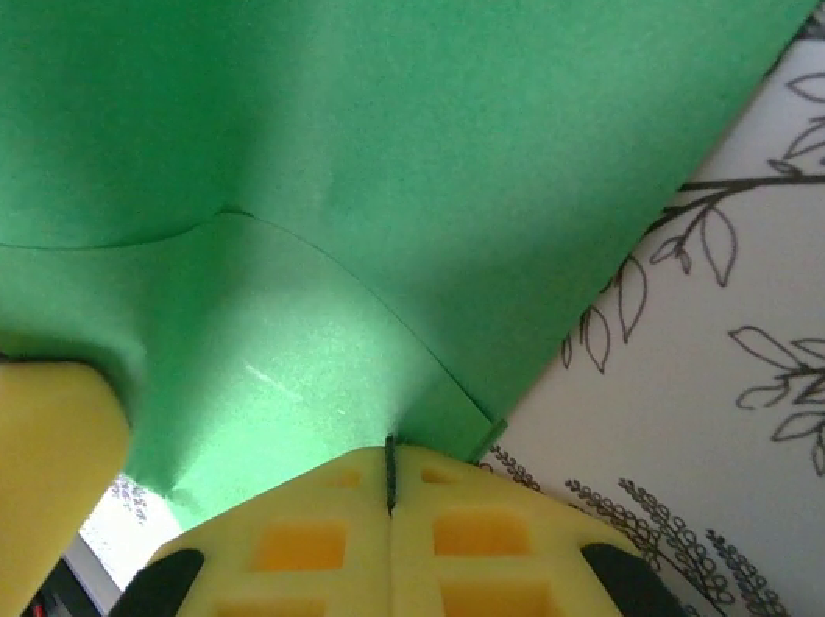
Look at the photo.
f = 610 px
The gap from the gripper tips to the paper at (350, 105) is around 0.056 meters.
